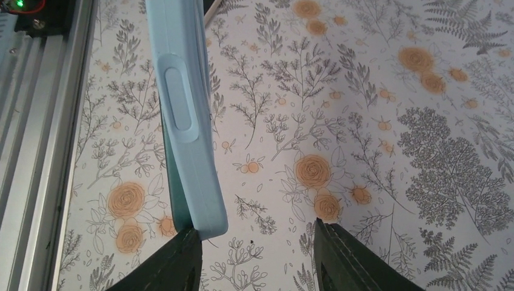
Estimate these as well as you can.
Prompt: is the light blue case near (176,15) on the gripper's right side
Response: no

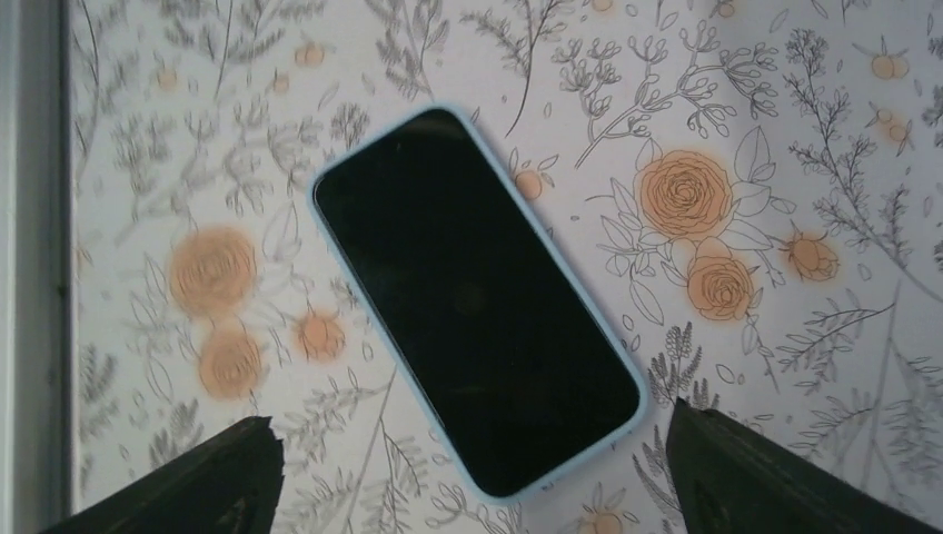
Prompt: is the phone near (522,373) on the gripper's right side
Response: yes

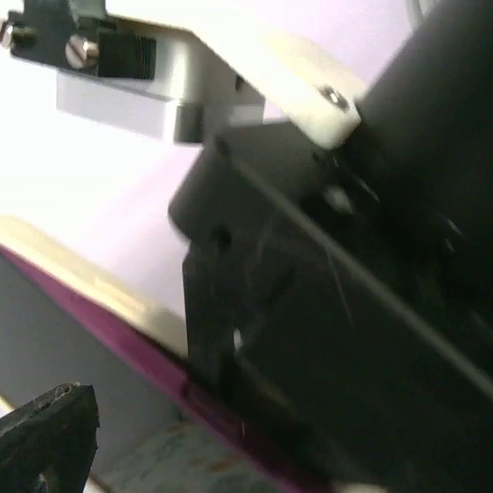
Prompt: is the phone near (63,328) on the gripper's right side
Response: no

